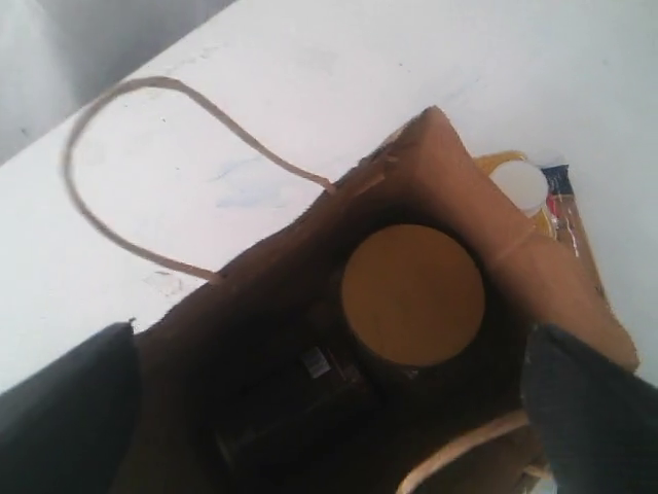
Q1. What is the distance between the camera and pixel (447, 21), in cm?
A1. 60.6 cm

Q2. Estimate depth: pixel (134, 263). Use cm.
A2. 52.1 cm

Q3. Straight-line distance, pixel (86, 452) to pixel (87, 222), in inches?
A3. 19.4 in

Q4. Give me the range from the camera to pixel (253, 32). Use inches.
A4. 24.3 in

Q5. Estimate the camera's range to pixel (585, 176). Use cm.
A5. 52.6 cm

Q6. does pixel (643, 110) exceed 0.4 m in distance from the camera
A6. Yes

